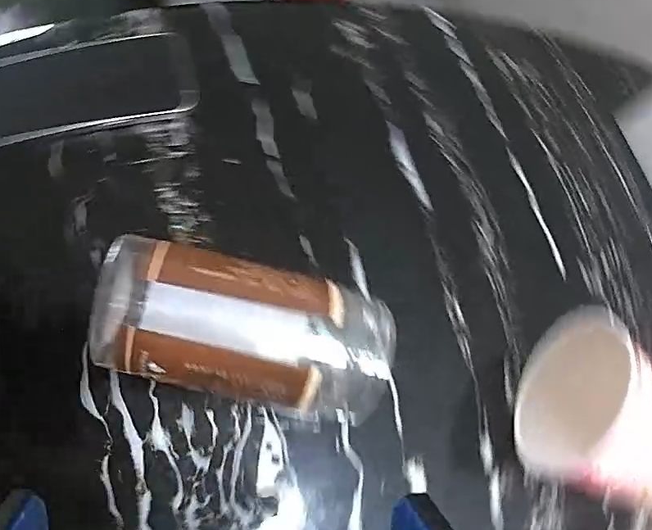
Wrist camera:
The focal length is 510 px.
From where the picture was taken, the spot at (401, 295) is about 0.285 meters away.
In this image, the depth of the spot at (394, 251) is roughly 0.294 meters.
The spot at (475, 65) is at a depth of 0.390 meters.
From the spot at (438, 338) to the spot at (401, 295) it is 0.032 meters.
